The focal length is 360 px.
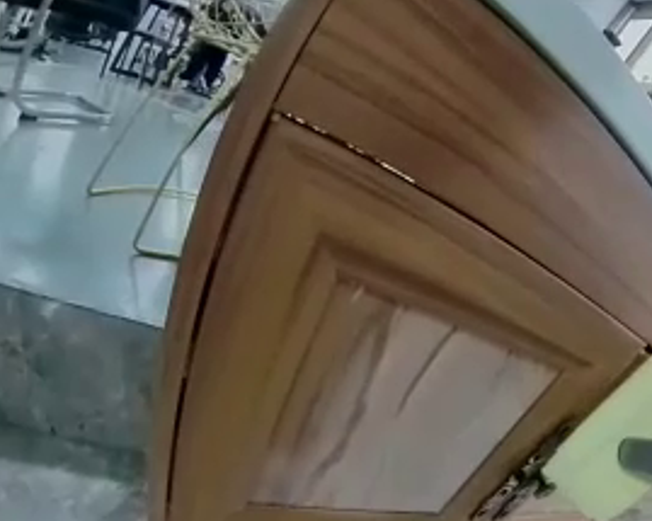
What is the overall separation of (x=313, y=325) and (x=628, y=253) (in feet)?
0.58

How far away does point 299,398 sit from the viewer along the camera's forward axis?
0.20m

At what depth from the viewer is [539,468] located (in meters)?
0.23

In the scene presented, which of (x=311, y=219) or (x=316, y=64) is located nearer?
(x=316, y=64)

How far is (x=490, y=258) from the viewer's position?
0.16 metres

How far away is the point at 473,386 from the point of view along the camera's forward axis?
20.4 centimetres

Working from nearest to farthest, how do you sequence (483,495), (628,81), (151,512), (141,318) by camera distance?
1. (628,81)
2. (151,512)
3. (483,495)
4. (141,318)

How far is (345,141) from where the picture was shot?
14.3cm

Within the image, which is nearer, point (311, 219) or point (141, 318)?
point (311, 219)

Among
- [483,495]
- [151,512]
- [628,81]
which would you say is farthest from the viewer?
[483,495]

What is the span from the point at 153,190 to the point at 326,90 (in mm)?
1113

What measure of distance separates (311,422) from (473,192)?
0.496ft

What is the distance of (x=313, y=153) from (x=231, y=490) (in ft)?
0.67

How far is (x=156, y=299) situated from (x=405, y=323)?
580 mm

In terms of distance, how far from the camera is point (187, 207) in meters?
1.10

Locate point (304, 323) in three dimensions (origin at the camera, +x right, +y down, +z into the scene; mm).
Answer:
(-11, 29, 175)

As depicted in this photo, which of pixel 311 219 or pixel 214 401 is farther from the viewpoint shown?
pixel 214 401

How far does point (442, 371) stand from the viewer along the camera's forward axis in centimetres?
19.8

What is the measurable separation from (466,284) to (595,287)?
0.268ft

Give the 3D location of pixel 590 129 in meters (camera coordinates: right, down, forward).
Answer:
(0.108, -0.067, 0.139)

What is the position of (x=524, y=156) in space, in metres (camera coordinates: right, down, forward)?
(0.079, -0.049, 0.145)

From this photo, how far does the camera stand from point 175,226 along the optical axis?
3.147 ft

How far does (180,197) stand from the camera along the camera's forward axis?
3.774 feet
